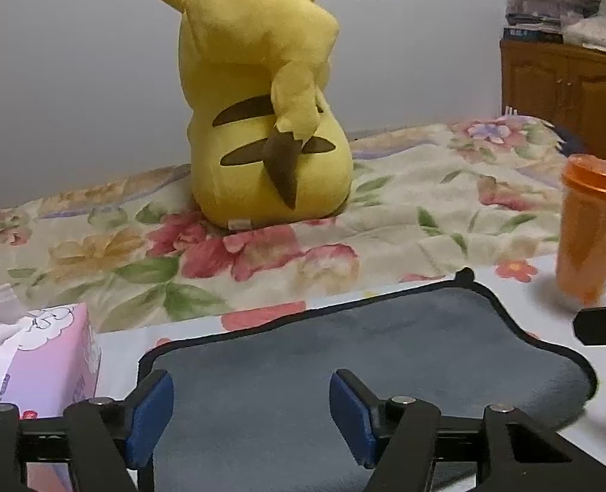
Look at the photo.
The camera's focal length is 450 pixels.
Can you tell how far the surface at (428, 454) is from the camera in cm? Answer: about 7.6 cm
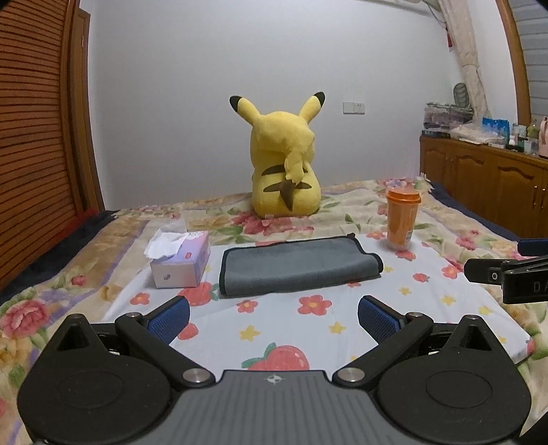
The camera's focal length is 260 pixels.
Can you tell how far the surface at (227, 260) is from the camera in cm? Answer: about 52.6 cm
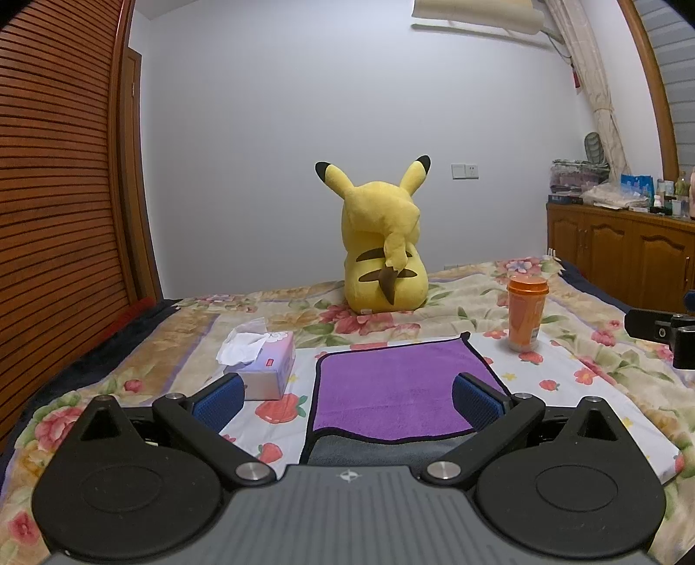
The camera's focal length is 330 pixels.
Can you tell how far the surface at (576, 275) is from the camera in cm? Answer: about 95.5 cm
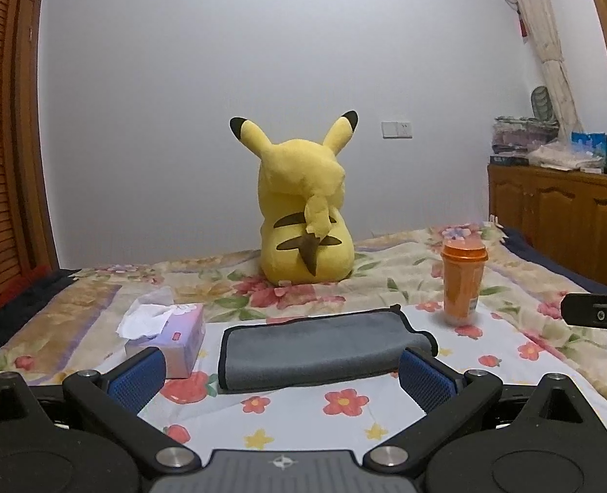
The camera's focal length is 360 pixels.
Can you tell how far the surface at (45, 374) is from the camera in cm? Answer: about 44.9 cm
